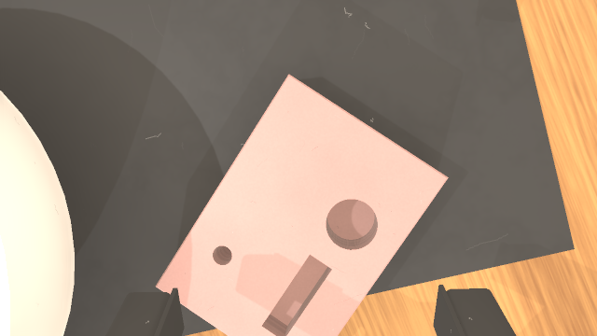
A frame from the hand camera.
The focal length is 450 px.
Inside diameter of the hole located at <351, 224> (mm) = 18
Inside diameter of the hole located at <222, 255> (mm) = 7
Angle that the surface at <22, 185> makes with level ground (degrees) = 84
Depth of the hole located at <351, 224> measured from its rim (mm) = 15
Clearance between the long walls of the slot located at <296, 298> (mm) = 9
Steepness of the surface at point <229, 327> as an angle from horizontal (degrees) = 0
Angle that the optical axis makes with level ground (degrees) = 83
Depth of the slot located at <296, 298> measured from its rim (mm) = 12
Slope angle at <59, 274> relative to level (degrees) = 77
